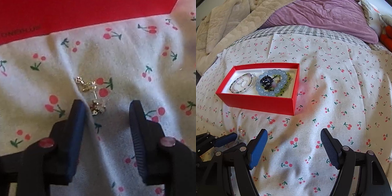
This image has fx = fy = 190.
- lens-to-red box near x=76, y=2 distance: 12 centimeters
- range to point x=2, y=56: 13 centimeters
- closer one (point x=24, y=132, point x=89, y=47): Point x=24, y=132
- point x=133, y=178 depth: 11 centimeters
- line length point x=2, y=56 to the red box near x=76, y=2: 7 centimeters
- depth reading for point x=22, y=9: 11 centimeters
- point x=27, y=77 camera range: 13 centimeters
